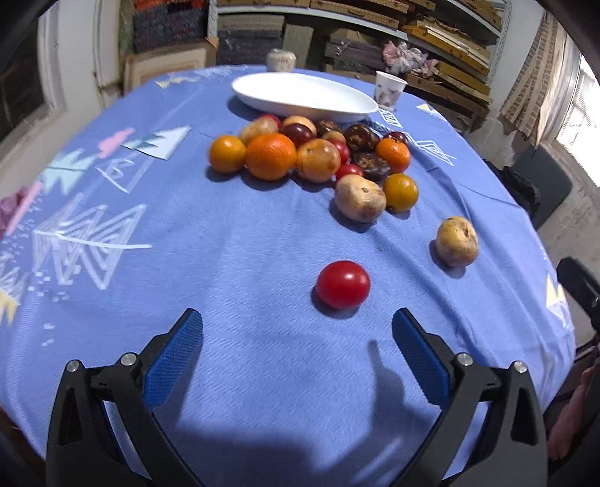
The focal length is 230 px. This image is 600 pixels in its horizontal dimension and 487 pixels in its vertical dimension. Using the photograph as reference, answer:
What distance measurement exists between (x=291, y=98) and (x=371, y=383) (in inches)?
17.10

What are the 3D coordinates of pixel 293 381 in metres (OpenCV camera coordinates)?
(-0.002, 0.074, 0.111)

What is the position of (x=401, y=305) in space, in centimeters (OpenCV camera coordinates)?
(7.5, 4.1, 14.9)

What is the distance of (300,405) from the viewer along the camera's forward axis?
10.3 centimetres

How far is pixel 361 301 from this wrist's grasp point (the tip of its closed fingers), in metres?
0.040

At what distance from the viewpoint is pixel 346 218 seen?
19.6cm

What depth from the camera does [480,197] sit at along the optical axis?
0.870 feet

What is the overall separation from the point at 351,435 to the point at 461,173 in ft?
1.299

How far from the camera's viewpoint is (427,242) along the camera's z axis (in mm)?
194

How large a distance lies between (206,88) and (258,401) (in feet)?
1.808

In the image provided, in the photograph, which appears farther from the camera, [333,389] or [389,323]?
[389,323]

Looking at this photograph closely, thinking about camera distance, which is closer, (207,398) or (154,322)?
(207,398)

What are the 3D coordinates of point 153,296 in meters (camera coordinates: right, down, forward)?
(-0.095, 0.033, 0.131)

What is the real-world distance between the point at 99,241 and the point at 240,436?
18.7 cm

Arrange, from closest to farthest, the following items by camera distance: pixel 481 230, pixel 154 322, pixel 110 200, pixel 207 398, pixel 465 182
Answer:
pixel 207 398
pixel 154 322
pixel 110 200
pixel 481 230
pixel 465 182

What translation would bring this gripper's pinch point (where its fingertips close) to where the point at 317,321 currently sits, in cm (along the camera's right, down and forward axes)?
(1.3, 1.1, 0.6)

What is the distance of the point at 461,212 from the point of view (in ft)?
0.772

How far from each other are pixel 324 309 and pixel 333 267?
2.8cm

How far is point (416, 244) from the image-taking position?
7.48 inches

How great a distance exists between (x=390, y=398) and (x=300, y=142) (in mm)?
232

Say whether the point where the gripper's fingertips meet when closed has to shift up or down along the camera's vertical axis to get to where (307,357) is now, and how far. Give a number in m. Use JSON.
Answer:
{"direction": "down", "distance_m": 0.028}

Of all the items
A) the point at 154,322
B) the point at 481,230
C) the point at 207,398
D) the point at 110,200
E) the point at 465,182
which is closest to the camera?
the point at 207,398

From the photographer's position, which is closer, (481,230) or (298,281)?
(298,281)

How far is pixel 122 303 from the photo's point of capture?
123mm

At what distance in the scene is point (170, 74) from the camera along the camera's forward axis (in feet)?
1.565

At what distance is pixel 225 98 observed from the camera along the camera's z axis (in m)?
0.353

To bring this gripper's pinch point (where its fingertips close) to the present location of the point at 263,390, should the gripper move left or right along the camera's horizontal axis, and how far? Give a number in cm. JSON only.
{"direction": "left", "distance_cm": 1.8}
